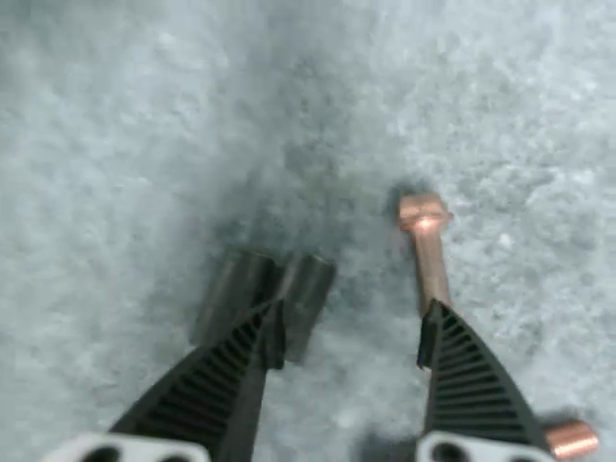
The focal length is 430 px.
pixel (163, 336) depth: 0.150 m.
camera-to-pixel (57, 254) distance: 0.157 m.
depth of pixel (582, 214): 0.151 m.
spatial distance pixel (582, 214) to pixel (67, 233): 0.183 m.
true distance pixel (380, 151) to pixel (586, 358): 0.097 m.
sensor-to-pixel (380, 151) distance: 0.159 m.
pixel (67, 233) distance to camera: 0.158 m.
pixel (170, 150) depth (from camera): 0.163 m.
